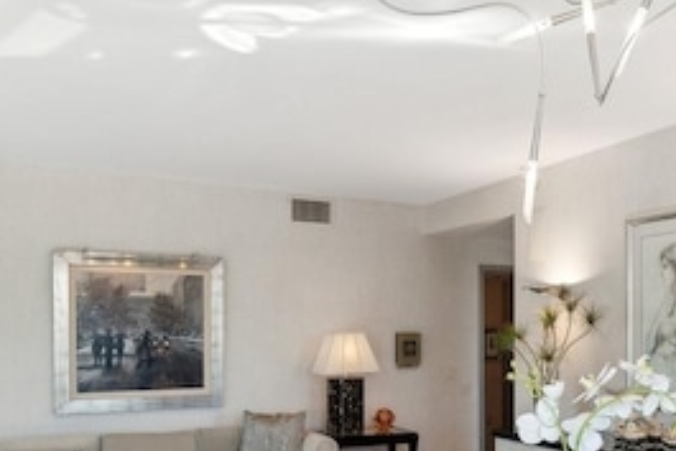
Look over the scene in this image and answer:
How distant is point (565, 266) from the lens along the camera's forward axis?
5537 mm

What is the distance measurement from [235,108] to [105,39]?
1.06 m

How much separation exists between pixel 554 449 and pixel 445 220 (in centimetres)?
294

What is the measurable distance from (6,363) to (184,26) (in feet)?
12.2

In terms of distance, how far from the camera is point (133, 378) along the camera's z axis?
260 inches

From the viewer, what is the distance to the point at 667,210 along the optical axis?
4.62m

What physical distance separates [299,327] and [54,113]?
2858mm

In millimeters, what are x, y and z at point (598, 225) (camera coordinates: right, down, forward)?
(1751, -8, 5261)

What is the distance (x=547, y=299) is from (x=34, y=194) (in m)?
3.88

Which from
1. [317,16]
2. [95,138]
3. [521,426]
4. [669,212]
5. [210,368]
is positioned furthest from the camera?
[210,368]

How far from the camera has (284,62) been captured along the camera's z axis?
13.0 ft

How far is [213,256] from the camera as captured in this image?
6.93 m

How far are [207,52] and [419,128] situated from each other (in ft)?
5.06

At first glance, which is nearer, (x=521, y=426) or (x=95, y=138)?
(x=521, y=426)

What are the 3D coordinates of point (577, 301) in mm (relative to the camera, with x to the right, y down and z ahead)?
(1653, 518, 5351)

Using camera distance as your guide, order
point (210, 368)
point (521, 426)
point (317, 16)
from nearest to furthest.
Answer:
point (521, 426) < point (317, 16) < point (210, 368)

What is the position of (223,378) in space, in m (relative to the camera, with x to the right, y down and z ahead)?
(-0.93, 1.29, 6.82)

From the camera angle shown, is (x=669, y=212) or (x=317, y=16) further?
(x=669, y=212)

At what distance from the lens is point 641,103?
169 inches

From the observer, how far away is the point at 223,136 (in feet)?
17.8

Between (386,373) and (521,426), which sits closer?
(521,426)

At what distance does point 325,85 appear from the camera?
4277 mm

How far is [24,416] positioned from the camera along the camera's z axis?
6.29 meters
